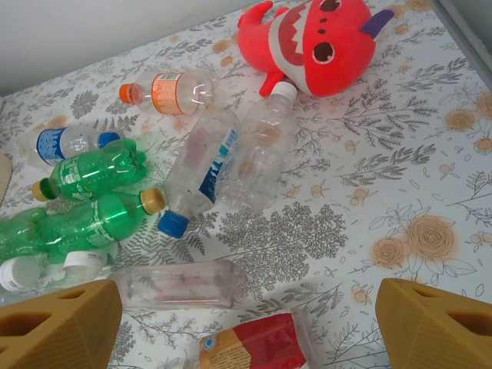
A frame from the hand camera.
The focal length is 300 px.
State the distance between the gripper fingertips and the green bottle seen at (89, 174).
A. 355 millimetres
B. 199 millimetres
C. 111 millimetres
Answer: A.
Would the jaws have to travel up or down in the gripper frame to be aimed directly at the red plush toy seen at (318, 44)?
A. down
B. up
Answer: B.
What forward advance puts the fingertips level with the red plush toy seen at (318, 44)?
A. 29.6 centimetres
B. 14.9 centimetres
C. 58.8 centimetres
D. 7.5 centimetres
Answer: A.
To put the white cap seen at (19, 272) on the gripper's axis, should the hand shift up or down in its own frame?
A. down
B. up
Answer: A.
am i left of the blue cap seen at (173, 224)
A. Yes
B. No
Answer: B.
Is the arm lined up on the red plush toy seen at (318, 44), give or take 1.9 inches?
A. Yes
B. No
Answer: B.
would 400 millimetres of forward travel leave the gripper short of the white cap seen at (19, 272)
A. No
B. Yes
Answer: A.
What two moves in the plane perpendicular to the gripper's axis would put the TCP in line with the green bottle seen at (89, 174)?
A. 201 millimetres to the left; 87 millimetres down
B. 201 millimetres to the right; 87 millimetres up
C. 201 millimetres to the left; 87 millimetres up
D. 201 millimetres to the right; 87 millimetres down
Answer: A.
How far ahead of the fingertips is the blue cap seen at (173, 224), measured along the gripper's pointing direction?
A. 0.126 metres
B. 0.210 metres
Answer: B.
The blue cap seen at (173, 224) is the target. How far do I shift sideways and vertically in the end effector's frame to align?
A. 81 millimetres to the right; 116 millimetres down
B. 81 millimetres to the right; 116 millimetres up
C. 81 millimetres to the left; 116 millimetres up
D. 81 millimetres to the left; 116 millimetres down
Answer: D.
